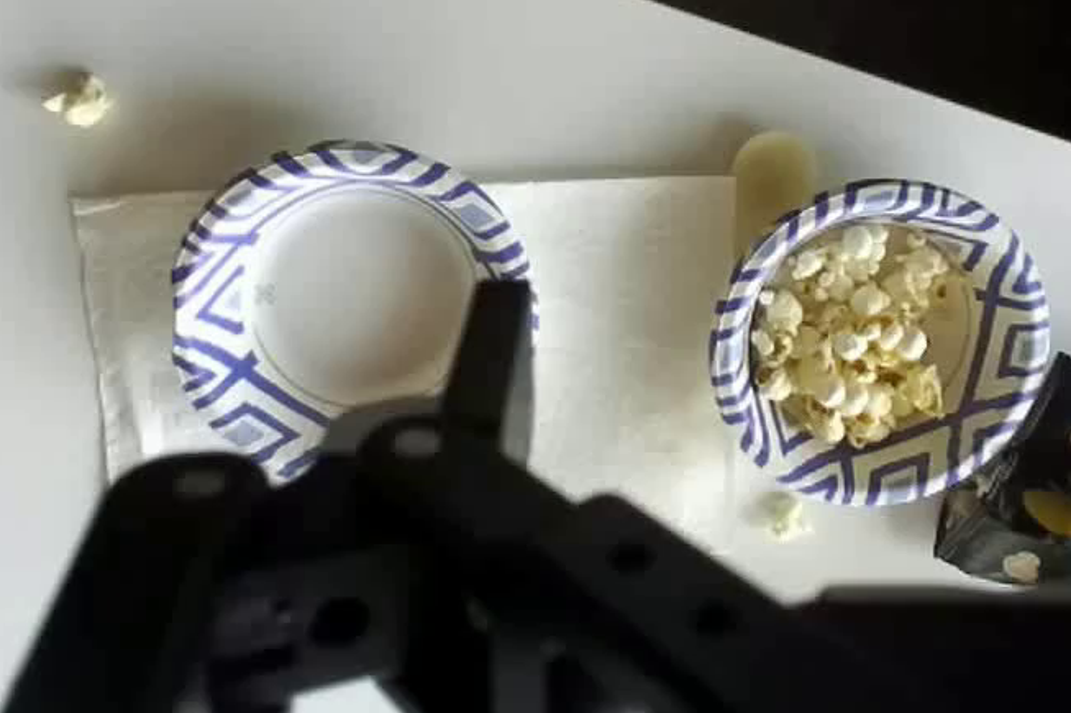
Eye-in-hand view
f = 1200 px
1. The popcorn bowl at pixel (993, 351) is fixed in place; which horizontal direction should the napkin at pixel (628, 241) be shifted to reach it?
Right
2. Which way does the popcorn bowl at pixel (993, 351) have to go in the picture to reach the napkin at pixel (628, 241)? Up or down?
Up
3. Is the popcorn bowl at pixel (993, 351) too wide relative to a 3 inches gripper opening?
Yes
